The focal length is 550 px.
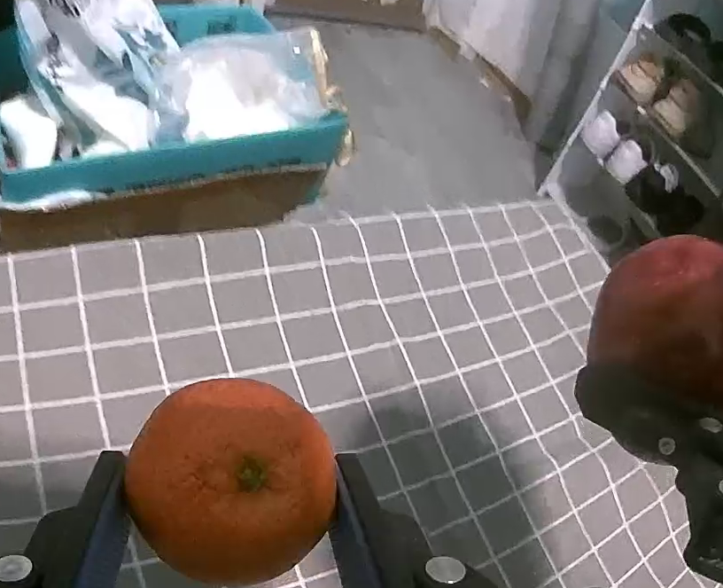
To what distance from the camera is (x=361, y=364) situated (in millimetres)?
360

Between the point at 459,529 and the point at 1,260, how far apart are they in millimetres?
329

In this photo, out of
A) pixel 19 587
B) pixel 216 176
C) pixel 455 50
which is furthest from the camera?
pixel 455 50

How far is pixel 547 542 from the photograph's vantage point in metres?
0.32

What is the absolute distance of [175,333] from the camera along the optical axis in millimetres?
317

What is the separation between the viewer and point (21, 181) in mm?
378

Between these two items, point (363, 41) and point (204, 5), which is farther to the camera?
point (363, 41)

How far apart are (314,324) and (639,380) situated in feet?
0.82

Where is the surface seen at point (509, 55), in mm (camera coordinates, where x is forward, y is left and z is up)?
(1646, -528, 776)

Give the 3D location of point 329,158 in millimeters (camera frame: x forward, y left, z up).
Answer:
(576, 31, 146)

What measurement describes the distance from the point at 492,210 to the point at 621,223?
0.93 m

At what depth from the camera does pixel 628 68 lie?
1.02 meters

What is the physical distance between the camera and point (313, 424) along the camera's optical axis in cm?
10.7

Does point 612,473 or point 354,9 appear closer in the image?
point 612,473

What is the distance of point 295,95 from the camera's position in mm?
531

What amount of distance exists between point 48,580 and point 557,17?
64.28 inches

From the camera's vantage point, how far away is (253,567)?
9.0cm

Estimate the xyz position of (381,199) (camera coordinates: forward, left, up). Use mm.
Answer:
(1094, -44, 188)

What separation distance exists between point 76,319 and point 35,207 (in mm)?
174

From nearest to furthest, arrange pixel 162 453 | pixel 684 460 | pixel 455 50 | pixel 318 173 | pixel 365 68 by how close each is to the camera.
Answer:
pixel 162 453 < pixel 684 460 < pixel 318 173 < pixel 365 68 < pixel 455 50

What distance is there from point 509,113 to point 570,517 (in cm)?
148.4

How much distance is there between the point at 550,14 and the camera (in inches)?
57.94

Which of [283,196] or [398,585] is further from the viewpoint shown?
[283,196]
